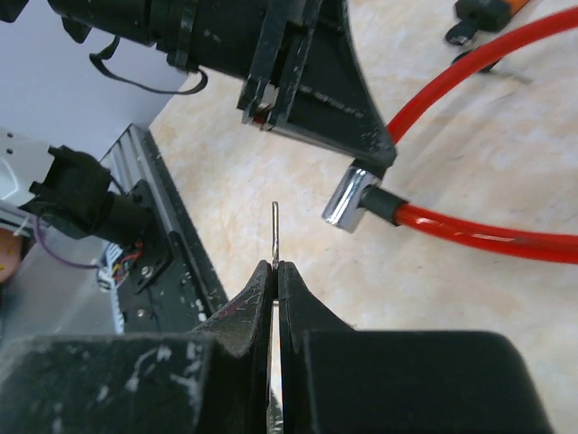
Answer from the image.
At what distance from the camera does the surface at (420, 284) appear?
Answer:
Around 24.7 cm.
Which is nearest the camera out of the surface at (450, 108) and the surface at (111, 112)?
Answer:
The surface at (450, 108) is nearer the lens.
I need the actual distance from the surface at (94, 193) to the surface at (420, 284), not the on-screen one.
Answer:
My estimate is 36.9 cm.
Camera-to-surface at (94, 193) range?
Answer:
41.3 cm or so.
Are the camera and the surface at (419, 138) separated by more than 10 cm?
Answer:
yes
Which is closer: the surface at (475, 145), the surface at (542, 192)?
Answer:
The nearer one is the surface at (542, 192).
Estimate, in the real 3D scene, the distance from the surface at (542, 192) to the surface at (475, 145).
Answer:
6.0 cm or so.
